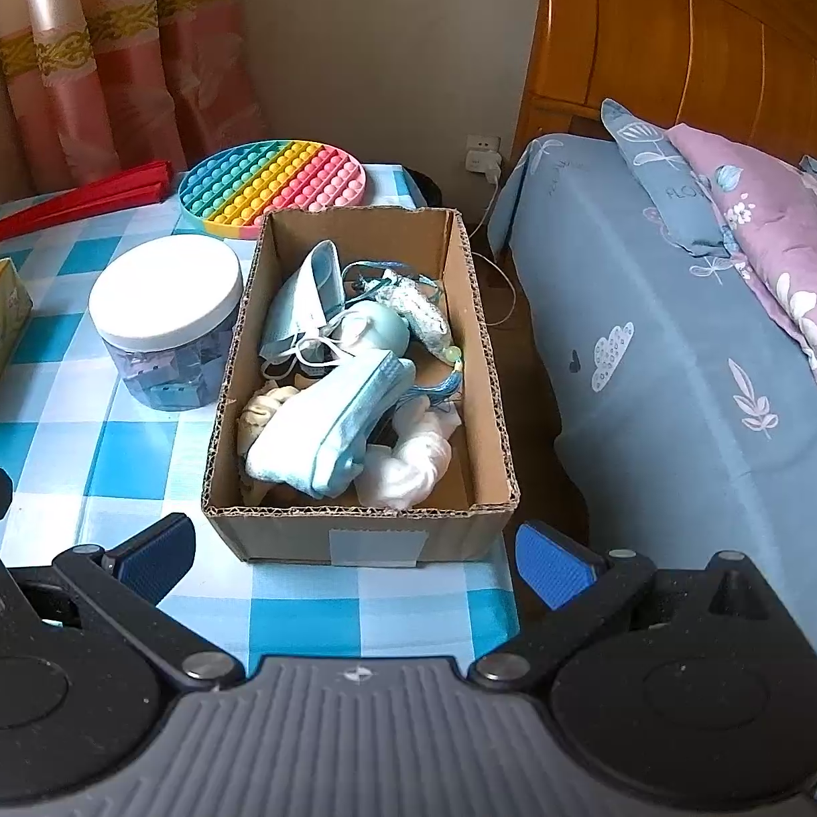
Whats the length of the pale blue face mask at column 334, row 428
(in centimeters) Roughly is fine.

8 centimeters

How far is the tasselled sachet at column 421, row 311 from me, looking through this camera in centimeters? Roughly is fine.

30 centimeters

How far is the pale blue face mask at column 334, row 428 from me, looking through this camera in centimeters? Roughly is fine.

22 centimeters

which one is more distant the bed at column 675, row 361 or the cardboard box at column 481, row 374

the bed

